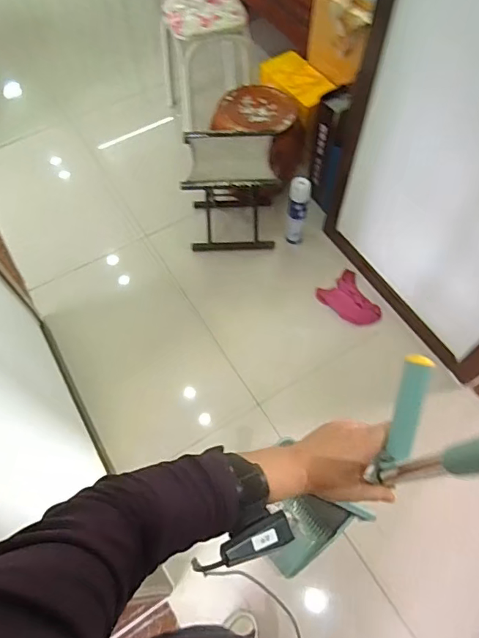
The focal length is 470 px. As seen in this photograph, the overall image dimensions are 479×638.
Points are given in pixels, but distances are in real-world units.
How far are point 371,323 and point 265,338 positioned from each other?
49.2 cm

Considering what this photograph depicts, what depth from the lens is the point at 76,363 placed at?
177.9cm

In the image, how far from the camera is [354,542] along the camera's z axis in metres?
1.321

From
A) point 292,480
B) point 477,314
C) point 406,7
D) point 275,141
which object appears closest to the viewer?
point 292,480

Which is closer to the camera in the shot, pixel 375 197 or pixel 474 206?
pixel 474 206

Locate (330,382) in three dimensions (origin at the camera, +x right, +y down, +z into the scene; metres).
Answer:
(0.327, 0.227, 1.674)

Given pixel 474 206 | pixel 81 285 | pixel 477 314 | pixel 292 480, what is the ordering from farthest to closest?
pixel 81 285 → pixel 477 314 → pixel 474 206 → pixel 292 480

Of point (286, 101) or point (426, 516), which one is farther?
point (286, 101)

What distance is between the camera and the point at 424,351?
1528 mm

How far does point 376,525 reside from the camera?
1304 mm

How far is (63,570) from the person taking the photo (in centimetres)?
26.8

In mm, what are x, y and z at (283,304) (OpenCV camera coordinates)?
(177, -60, 1868)

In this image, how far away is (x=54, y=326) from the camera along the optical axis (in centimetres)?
177.3

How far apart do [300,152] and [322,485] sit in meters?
1.542

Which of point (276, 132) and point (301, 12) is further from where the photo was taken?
point (301, 12)

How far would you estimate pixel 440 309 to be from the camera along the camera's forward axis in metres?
1.446

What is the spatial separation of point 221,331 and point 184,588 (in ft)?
3.311

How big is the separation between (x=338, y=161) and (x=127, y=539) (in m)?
1.459

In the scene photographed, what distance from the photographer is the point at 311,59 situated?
1836 mm

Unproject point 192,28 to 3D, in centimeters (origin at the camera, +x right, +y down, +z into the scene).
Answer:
(-16.6, -102.3, 164.7)

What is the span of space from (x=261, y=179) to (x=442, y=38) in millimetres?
628

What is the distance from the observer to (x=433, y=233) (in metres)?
1.350

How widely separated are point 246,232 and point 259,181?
289 mm
